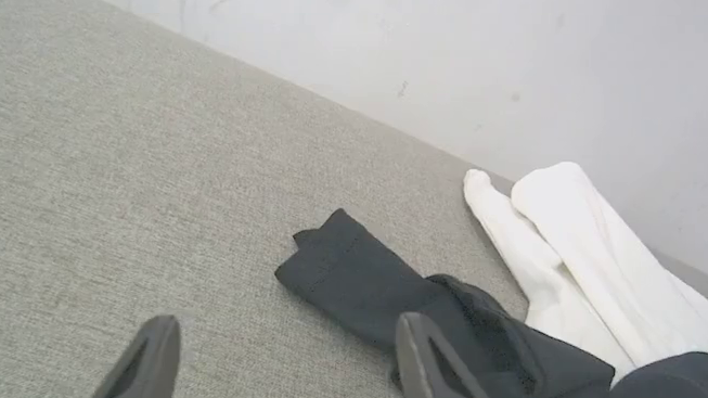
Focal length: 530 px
(1) i need the depth for the surface at (338, 72)
Reply in plain English.
Solution: 63.2 centimeters or so.
(2) What depth would a depth sensor at the camera report for the surface at (549, 240)? Reply in plain English.
Solution: Approximately 36.5 centimeters.
(3) The surface at (532, 205) or the surface at (81, 267): which one is nearer the camera? Reply in plain English.
Solution: The surface at (81, 267) is closer to the camera.
(4) How far is the surface at (474, 196) from me, looking through this camera? Reply in plain English.
Solution: Estimated at 37.6 centimeters.
(5) What's the spatial distance between the surface at (180, 144) and the surface at (549, 240)? Reply in plain English.
Solution: Around 24.3 centimeters, point to point.
(6) Say the depth of the surface at (180, 144). Reply in plain English.
Solution: I'd estimate 29.1 centimeters.
(7) how far away is the surface at (529, 59) from the camera in this shot
Reply in plain English.
Solution: Approximately 63.0 centimeters.
(8) How far is it from the surface at (81, 267) over to the surface at (529, 59)? Reply in plain English.
Solution: Roughly 55.6 centimeters in a straight line.
